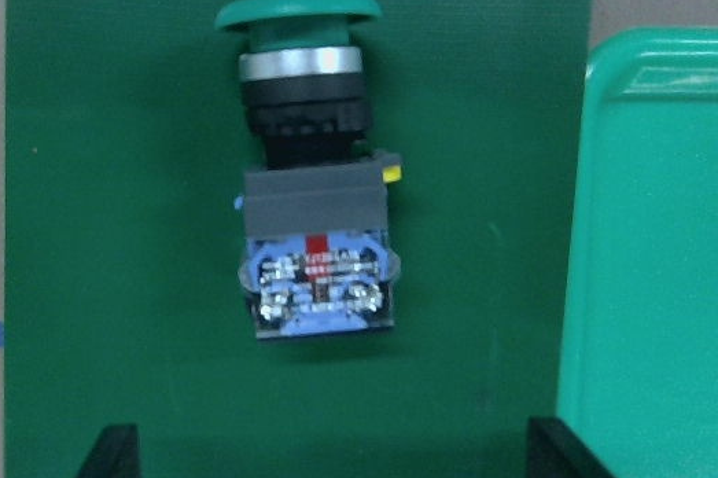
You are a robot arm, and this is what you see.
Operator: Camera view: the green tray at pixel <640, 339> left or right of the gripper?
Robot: right
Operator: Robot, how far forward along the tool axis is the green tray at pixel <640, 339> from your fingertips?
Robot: 3.4 in
